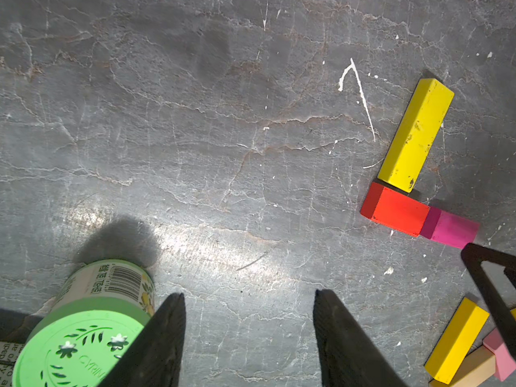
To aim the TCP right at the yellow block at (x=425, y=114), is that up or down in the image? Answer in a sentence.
Aiming the end effector at the yellow block at (x=425, y=114) requires, in the camera image, a move up.
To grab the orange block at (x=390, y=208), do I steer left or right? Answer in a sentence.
Aligning the TCP with the orange block at (x=390, y=208) requires a shift to the right.
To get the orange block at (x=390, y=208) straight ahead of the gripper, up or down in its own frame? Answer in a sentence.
In gripper coordinates, the vertical direction toward the orange block at (x=390, y=208) is down.
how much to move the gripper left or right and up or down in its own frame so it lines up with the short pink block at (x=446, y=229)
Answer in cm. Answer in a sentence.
In the gripper's own frame, pointing the fingers straight at the short pink block at (x=446, y=229) calls for a shift of 18.3 centimetres right and 8.2 centimetres down.
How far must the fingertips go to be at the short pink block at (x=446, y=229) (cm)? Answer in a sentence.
Measured at the fingertips, my distance to the short pink block at (x=446, y=229) is 24.2 centimetres.
